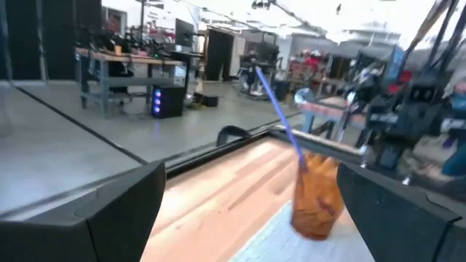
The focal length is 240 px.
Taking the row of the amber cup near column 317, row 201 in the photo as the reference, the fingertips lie above it.
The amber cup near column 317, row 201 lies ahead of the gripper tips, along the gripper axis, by 20 centimeters.
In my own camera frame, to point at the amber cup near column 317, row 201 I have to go down.
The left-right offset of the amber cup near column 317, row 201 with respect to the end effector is 11 centimeters right.
